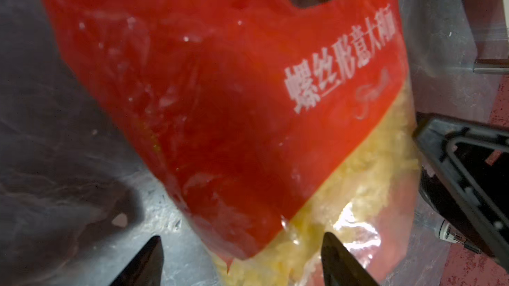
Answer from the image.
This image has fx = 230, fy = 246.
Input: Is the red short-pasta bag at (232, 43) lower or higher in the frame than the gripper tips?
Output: higher
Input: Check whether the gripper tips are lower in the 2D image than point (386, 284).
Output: no
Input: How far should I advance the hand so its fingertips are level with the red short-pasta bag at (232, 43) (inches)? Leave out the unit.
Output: 0.4
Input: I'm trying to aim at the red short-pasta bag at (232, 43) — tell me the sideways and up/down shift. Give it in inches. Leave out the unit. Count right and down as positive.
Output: [-0.1, -2.9]
